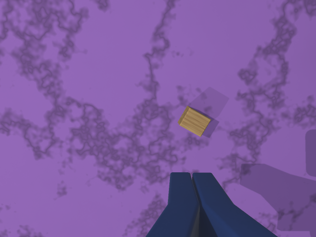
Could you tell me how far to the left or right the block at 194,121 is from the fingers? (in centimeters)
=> right by 1.2 centimeters
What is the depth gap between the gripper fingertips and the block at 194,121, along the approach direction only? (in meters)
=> 0.072 meters
